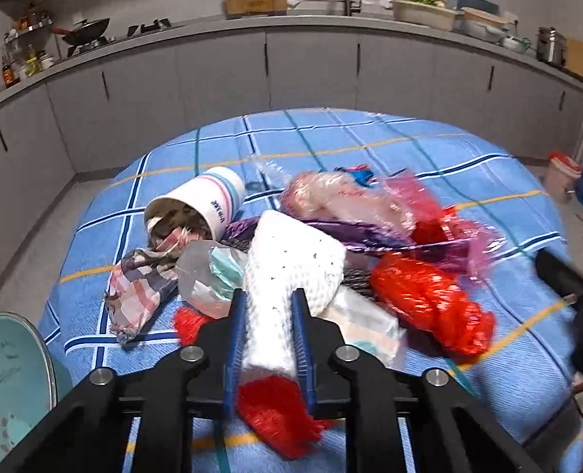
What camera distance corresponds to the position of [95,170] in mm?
1483

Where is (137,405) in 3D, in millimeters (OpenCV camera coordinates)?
(-40, 46, 62)

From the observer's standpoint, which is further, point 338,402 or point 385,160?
point 385,160

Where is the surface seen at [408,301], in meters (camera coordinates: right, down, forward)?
(0.075, 0.042, 0.177)

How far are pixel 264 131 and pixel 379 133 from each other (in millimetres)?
182

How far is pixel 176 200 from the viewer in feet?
0.708

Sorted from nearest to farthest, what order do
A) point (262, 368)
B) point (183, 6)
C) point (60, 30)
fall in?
point (262, 368), point (60, 30), point (183, 6)

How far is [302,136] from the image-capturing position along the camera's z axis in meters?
0.430

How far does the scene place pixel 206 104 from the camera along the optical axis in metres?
1.306

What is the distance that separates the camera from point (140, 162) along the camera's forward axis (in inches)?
14.60

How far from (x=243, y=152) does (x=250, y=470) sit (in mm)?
362

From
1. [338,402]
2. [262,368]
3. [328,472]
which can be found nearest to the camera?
[338,402]

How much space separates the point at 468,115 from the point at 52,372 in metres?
1.916

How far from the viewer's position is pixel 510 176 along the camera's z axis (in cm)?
34.0

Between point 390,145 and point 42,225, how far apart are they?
168.0cm

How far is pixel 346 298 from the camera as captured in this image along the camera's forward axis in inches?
6.53

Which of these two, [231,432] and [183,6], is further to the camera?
[183,6]

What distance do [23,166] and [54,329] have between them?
56.35 inches

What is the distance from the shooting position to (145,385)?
6.2cm

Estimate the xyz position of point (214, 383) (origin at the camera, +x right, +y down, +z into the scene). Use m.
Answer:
(-0.019, 0.039, 0.069)

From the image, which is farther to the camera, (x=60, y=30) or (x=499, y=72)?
(x=499, y=72)

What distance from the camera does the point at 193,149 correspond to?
39.7 cm

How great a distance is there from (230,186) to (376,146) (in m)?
0.249
